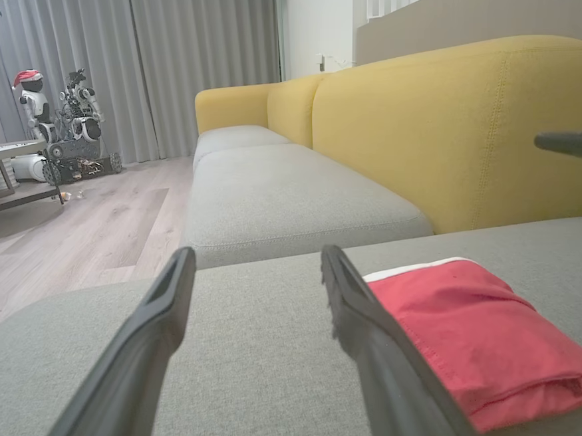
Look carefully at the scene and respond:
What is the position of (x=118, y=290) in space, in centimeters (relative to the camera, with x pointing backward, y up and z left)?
(-44.0, -10.4, 24.8)

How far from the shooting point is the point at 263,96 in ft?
8.944

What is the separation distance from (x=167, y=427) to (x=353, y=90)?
46.23 inches

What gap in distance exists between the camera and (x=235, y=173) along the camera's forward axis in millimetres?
1053

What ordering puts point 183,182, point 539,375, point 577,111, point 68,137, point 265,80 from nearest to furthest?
1. point 539,375
2. point 577,111
3. point 183,182
4. point 68,137
5. point 265,80

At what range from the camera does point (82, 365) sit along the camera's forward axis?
29.4 cm

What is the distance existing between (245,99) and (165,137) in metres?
1.276

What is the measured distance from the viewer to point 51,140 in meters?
2.893

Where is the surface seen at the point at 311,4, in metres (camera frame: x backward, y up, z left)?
(-2.359, 1.518, -0.144)

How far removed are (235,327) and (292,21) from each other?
3.116 meters

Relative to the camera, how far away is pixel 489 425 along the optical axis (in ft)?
0.682

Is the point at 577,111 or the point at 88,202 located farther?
the point at 88,202

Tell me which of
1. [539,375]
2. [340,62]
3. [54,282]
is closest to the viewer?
[539,375]

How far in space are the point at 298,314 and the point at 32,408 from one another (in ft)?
0.854

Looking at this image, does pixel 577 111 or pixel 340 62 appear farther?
pixel 340 62

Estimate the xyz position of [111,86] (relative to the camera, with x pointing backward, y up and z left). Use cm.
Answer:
(-320.4, 136.7, 185.4)

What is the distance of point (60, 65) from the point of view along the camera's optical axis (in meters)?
3.031

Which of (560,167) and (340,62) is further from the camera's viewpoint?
(340,62)

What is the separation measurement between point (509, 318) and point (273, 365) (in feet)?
0.627

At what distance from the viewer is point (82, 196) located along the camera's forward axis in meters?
2.253

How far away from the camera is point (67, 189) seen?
2523 millimetres

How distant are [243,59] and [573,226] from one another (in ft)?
11.459

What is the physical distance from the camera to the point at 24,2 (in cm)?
279.6
